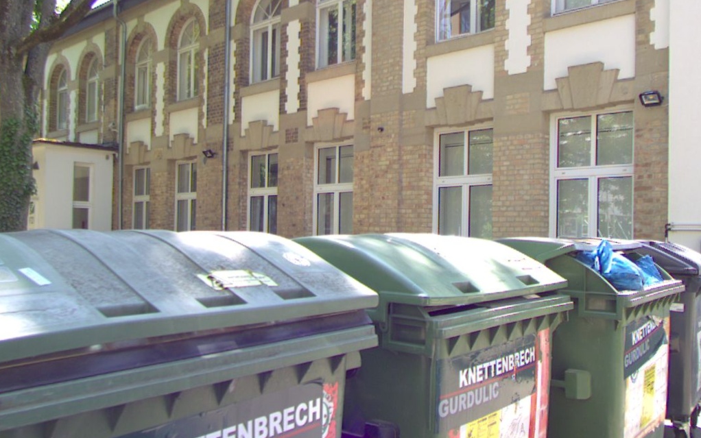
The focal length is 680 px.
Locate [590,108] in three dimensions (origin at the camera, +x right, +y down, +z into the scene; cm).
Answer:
(345, -154, 1018)

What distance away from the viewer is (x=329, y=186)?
44.4 feet

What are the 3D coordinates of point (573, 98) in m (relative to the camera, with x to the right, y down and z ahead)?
(3.15, -1.66, 10.02)

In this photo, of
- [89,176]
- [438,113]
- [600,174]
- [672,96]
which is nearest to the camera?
[672,96]

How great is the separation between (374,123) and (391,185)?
1.16 meters

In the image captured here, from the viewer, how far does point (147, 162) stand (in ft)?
58.9

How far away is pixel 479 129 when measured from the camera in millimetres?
11823

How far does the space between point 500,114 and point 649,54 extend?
2.23m

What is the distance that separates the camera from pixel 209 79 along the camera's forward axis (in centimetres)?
1565

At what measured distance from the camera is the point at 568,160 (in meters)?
10.9

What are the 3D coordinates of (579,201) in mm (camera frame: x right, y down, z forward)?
(3458, -252, 10721)

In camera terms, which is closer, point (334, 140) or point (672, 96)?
point (672, 96)

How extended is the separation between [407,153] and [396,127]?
50 cm

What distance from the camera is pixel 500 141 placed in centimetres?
1077

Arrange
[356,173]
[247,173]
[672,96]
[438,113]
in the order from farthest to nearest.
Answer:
[247,173] > [356,173] > [438,113] > [672,96]

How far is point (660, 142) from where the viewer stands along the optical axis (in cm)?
929

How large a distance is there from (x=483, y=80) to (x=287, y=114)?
448 centimetres

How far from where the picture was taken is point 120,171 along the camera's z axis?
18.3 m

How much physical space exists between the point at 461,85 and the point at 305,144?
12.2 feet

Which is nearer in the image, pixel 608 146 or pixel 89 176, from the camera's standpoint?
pixel 608 146

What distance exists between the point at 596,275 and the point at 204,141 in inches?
534

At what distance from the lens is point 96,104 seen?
20028 millimetres
